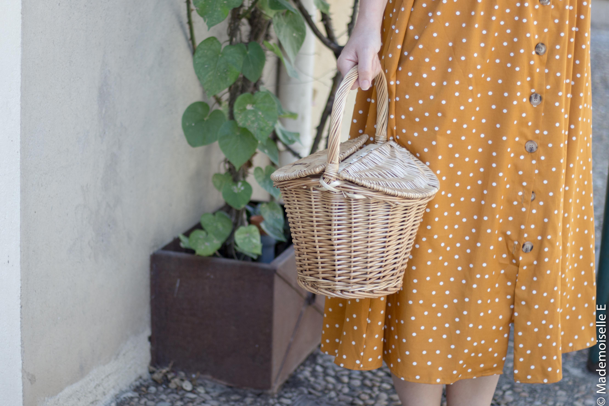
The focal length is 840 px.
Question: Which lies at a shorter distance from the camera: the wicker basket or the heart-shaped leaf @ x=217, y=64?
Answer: Looks like the wicker basket.

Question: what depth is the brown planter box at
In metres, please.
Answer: 2.12 m.

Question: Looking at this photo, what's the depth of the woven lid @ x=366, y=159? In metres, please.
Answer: It's roughly 1.53 m from the lens.

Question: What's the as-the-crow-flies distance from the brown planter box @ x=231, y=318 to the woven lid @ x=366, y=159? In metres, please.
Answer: They're about 0.75 m apart.

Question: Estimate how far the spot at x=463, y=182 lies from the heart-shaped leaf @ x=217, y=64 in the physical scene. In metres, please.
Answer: It's about 0.67 m.

